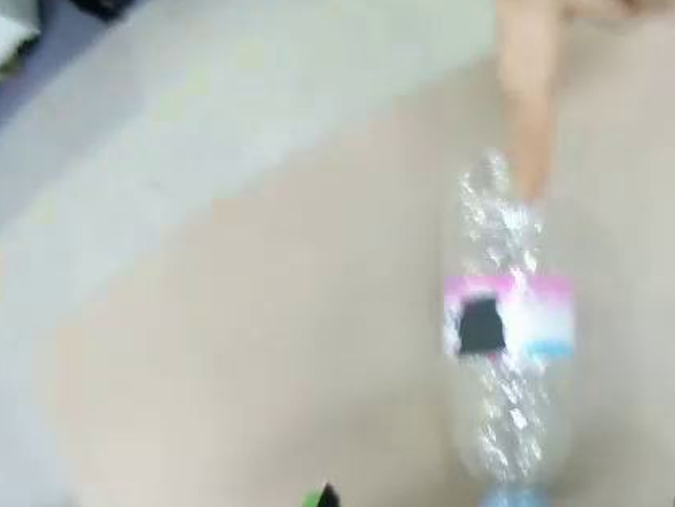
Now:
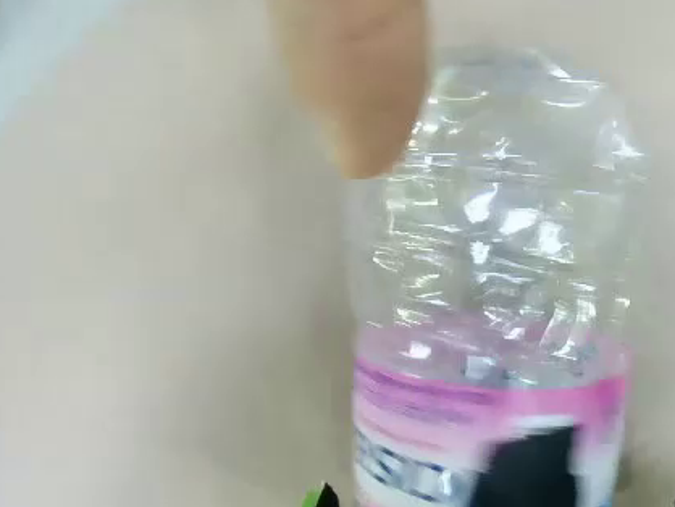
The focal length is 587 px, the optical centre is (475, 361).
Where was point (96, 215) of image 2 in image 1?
[371, 217]
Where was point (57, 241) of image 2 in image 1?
[342, 227]
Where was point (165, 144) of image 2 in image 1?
[419, 190]
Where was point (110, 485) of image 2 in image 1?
[333, 372]
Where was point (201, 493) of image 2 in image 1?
[395, 378]
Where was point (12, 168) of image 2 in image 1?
[317, 183]
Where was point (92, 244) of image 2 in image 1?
[365, 232]
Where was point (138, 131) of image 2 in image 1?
[404, 180]
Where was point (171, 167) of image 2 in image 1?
[421, 201]
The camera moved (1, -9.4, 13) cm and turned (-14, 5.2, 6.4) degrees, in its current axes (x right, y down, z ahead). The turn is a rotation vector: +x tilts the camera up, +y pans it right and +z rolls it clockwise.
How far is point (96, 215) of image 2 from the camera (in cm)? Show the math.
In image 1: (371, 217)
Lens distortion: too large to triangulate
Depth by eye ≈ 12.8 cm
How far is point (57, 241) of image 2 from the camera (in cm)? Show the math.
In image 1: (342, 227)
Lens distortion: too large to triangulate
Depth by eye ≈ 13.0 cm
